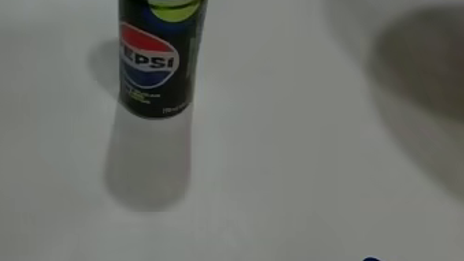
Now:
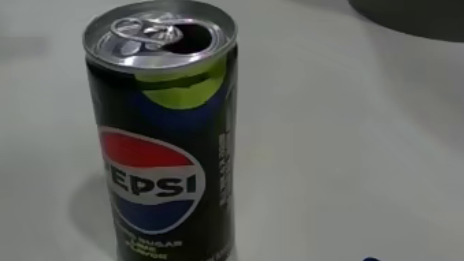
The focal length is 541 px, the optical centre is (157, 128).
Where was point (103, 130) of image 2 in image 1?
[122, 23]
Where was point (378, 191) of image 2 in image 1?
[291, 80]
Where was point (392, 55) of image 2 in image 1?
out of view
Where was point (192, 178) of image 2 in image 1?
[171, 59]
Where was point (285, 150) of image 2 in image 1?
[238, 42]
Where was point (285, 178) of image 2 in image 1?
[233, 62]
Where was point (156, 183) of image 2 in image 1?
[150, 59]
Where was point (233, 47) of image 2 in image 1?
out of view
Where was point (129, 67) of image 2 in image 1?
out of view
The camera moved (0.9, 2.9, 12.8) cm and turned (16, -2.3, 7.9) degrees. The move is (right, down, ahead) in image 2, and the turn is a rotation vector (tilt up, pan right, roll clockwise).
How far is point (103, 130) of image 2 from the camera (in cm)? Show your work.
In image 1: (122, 23)
Lens distortion: small
Corrected for the turn = (122, 23) rotated by (-16, 2.3, -7.9) degrees = (141, 179)
Disparity in y = 179 - 130 = 49 px
Pixels from centre = 179 - 128 = 51 px
Depth = (focal length × move down - pixels from centre × move ahead) / disparity = (541 × 2.9 - 51 × 12.8) / 49 = (1568.9 - 652.8) / 49 = 916.1 / 49 = 18.7 cm
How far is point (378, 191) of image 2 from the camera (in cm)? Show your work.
In image 1: (291, 80)
Lens distortion: small
Corrected for the turn = (291, 80) rotated by (-16, 2.3, -7.9) degrees = (318, 212)
Disparity in x = 318 - 378 = -60 px
Pixels from centre = 318 - 157 = 161 px
Depth = (focal length × move right - pixels from centre × move ahead) / disparity = (541 × 0.9 - 161 × 12.8) / (-60) = (486.9 - 2060.8) / (-60) = -1573.9 / (-60) = 26.2 cm
